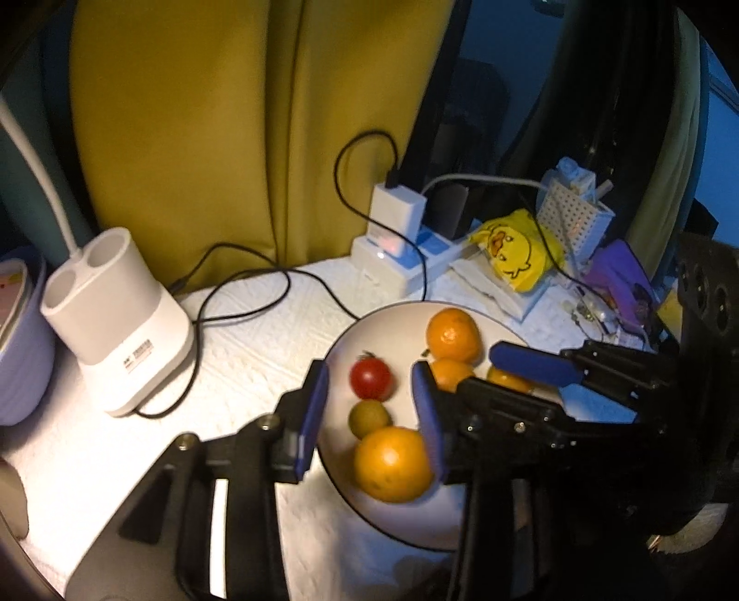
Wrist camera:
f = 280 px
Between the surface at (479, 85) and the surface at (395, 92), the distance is 28.4 cm.
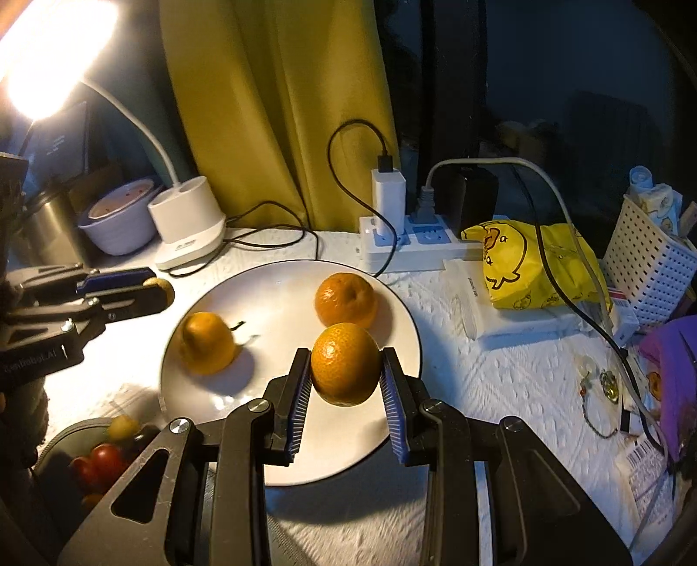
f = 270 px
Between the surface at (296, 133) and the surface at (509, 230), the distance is 22.5 cm.
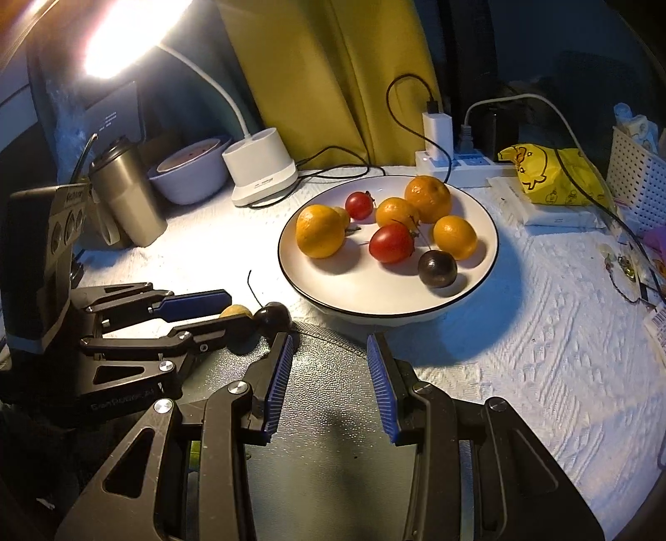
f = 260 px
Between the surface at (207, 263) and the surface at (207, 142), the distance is 27.7 cm.
